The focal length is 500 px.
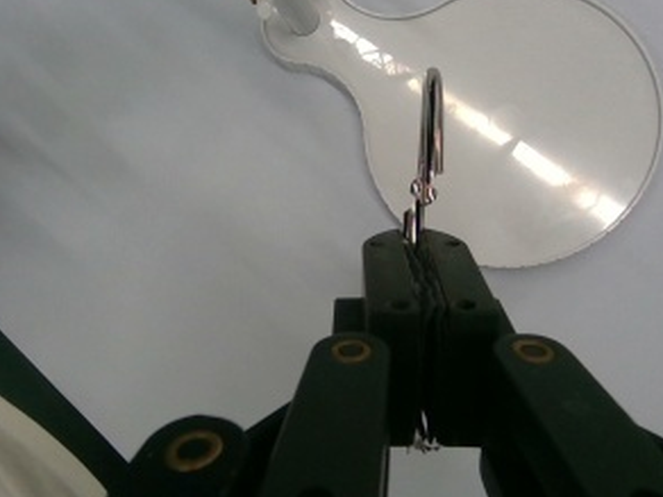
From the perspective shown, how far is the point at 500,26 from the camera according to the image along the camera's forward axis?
0.290 meters

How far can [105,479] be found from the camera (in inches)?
17.52

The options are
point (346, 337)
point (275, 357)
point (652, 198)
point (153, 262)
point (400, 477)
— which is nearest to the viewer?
point (346, 337)

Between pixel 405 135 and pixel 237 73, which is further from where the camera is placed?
pixel 237 73

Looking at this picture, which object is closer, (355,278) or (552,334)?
(552,334)

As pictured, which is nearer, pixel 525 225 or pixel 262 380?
pixel 525 225

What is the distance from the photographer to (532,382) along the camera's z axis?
0.065m

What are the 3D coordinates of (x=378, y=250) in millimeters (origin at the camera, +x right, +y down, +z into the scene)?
(11, 1, 118)

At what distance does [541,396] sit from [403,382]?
0.084 feet

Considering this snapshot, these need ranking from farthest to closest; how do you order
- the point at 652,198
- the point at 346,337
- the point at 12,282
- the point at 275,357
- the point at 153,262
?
the point at 12,282, the point at 153,262, the point at 275,357, the point at 652,198, the point at 346,337

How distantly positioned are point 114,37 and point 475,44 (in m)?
0.260

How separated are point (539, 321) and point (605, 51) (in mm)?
163

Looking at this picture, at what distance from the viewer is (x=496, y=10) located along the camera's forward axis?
0.292 m

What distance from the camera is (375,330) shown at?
0.271ft

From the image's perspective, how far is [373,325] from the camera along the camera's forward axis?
0.271 ft

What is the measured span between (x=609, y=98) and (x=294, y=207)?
0.202 m

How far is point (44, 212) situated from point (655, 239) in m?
0.415

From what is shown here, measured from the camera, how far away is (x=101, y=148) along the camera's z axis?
1.219 ft

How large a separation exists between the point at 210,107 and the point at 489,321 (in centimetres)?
31.0

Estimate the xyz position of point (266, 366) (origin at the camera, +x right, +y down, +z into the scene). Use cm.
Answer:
(-4.2, 7.8, 33.1)

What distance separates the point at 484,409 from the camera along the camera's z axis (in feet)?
0.262

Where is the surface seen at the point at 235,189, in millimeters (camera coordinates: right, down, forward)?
(-65, -40, 341)

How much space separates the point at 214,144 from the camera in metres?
0.346
